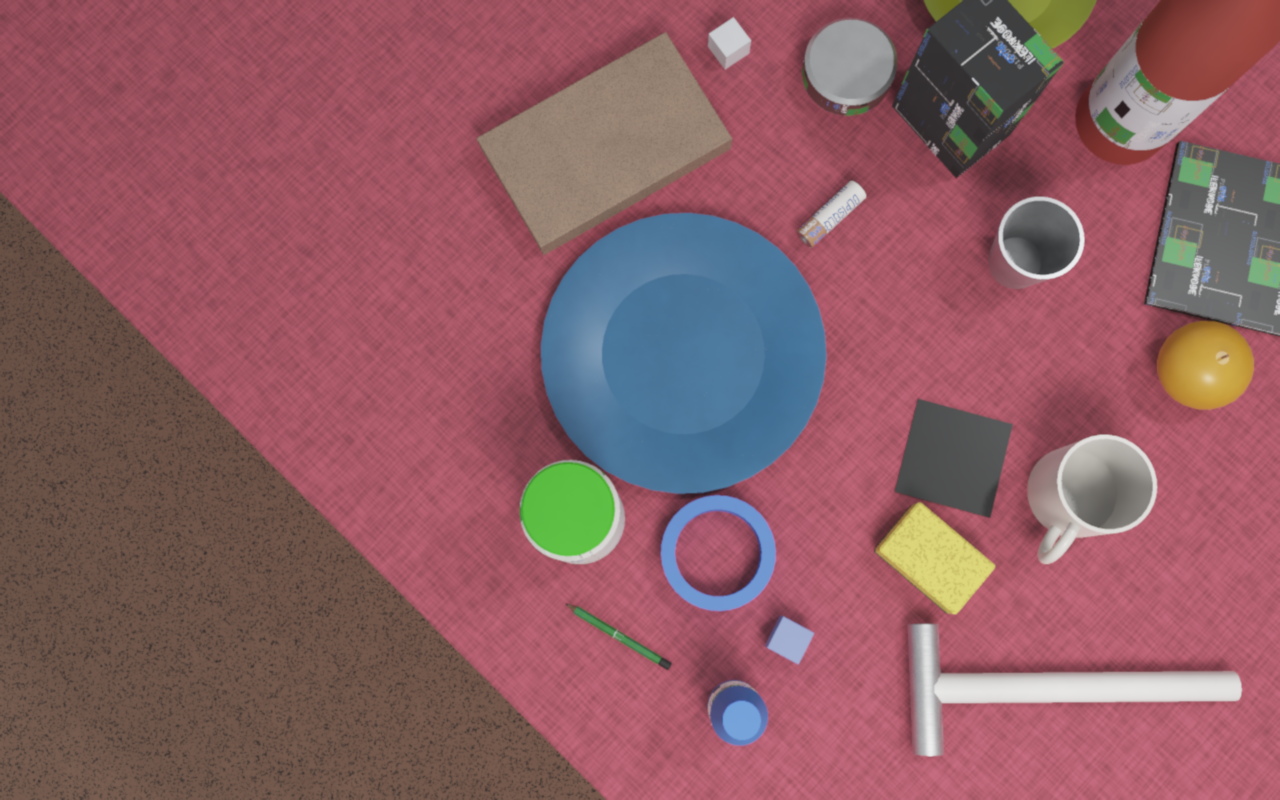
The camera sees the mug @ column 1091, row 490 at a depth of one thousand one hundred thirty-two millimetres.
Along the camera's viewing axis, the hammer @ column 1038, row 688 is one thousand eighty-six millimetres out.
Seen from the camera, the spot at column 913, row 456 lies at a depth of one thousand one hundred forty-two millimetres.
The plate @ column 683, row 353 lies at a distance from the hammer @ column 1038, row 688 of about four hundred twenty-four millimetres.
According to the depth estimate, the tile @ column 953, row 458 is one thousand one hundred forty-one millimetres from the camera.
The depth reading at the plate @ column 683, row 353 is one thousand one hundred fifty-nine millimetres.
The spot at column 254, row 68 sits one thousand two hundred fourteen millimetres from the camera.
